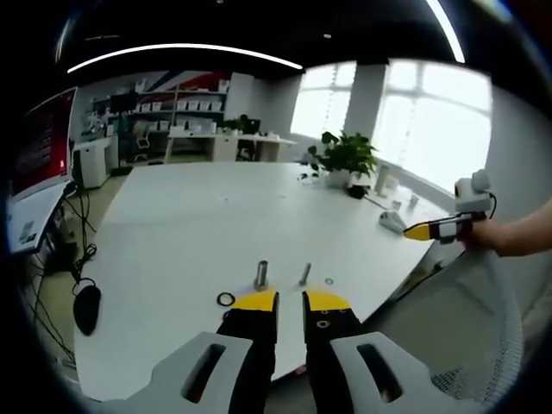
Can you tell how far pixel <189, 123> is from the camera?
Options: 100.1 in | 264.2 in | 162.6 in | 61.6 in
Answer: 162.6 in
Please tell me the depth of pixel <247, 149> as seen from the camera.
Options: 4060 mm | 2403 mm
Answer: 4060 mm
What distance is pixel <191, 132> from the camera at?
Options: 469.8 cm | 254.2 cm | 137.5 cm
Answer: 254.2 cm
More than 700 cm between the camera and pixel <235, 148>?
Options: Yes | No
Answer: No
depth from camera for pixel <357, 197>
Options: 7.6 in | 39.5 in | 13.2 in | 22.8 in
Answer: 39.5 in
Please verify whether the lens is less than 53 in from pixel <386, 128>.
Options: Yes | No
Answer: No
